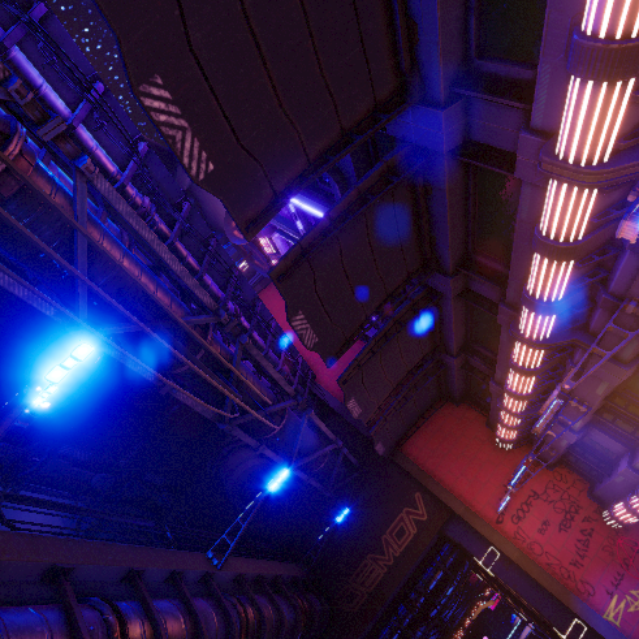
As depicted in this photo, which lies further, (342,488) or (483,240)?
(342,488)

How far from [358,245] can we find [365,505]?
1553 cm

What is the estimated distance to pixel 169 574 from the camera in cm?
1005

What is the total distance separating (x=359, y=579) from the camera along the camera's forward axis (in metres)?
18.6

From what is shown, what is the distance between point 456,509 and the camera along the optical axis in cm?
1706

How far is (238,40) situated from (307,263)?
3941 mm

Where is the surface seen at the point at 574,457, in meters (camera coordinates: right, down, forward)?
(10.03, 5.41, 15.57)

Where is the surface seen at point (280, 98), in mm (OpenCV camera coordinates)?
(-557, -3267, 6325)

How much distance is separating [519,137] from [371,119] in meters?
2.59

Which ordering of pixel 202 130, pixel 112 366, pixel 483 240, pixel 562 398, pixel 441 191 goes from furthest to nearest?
pixel 112 366 → pixel 562 398 → pixel 483 240 → pixel 441 191 → pixel 202 130

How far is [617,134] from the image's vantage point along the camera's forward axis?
17.8ft

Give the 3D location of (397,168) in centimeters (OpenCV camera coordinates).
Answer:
(167, -317, 878)

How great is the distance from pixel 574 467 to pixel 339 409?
1075 cm

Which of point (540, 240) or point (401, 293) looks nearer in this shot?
point (540, 240)

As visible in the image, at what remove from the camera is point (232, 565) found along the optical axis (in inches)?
506

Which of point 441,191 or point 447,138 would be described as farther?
point 441,191

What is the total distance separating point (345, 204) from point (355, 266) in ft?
5.60

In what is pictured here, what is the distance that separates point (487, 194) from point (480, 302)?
4391mm

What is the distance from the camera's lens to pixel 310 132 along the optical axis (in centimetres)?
700

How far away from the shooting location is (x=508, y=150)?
25.3 feet

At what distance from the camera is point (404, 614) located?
20.4 meters

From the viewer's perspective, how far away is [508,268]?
10.5m

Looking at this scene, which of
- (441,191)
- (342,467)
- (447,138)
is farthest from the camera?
(342,467)
